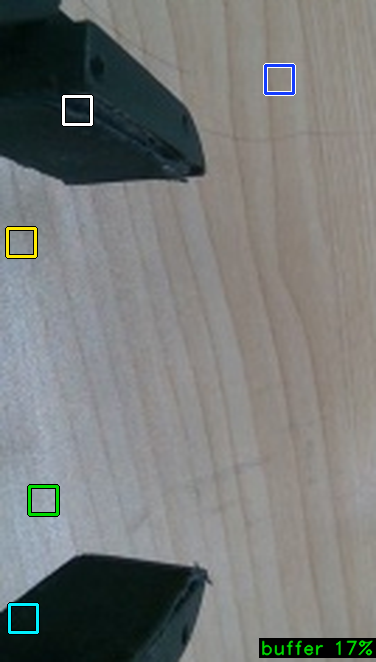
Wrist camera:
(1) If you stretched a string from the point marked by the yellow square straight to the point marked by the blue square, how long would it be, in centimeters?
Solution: Just about 8.5 cm.
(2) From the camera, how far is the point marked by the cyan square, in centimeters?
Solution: I'd say 8.7 cm.
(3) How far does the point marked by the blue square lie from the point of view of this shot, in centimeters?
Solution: I'd estimate 16.4 cm.
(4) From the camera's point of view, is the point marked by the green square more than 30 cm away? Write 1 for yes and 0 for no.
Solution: 0
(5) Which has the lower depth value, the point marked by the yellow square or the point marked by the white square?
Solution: The point marked by the white square is in front.
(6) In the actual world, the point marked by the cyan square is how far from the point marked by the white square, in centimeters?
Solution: Around 6.9 cm, point to point.
